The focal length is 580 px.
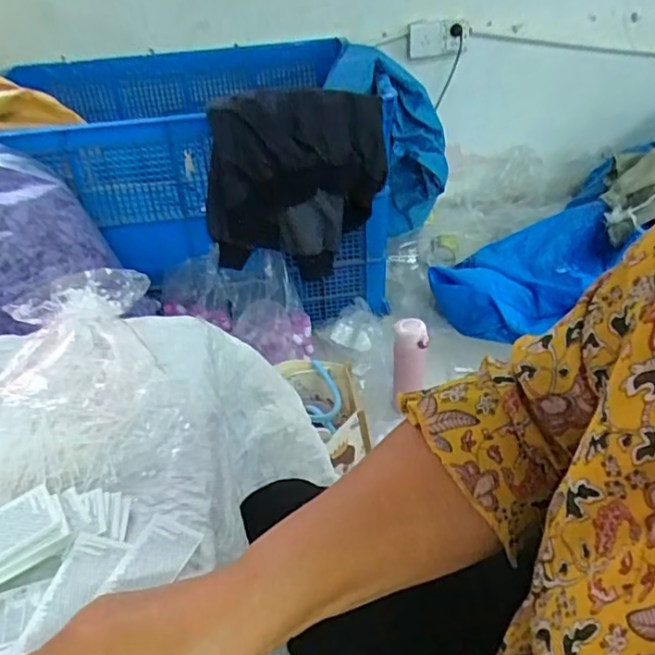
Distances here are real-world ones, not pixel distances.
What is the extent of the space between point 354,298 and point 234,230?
37.0 cm

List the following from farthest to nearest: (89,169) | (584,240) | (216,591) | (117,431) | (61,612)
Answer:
(584,240)
(89,169)
(117,431)
(61,612)
(216,591)

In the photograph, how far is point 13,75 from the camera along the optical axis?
55.49 inches

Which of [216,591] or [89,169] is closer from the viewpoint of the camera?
[216,591]

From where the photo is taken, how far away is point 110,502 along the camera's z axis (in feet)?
1.359

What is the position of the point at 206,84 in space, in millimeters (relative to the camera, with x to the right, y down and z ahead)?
(-296, -596, 1424)

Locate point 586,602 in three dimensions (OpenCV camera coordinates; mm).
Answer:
(108, 115, 242)

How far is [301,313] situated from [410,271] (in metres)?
0.381

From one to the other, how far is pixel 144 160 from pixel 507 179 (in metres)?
1.173

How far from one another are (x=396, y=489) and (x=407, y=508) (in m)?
0.011

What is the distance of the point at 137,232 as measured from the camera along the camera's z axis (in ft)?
3.857

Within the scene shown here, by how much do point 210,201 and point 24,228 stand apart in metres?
0.363

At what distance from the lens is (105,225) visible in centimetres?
116.1

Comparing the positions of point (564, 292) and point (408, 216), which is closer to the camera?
point (564, 292)

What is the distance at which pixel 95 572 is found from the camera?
371 millimetres

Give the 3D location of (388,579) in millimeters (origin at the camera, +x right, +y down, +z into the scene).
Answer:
(31, 130, 298)

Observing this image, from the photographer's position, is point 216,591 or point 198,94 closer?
point 216,591

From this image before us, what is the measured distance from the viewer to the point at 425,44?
165.8cm

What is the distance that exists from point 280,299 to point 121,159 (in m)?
0.419

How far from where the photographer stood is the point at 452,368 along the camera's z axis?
1282 millimetres

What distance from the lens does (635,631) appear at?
213 mm

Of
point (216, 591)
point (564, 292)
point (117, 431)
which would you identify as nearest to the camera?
point (216, 591)

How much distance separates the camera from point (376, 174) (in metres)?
1.214
